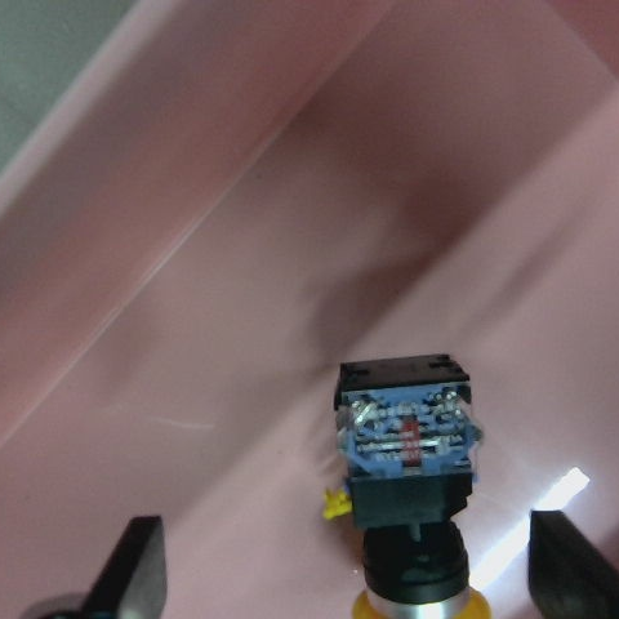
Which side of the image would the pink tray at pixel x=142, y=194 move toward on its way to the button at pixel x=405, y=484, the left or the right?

Right.

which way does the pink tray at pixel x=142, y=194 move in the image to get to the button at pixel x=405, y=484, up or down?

Down.

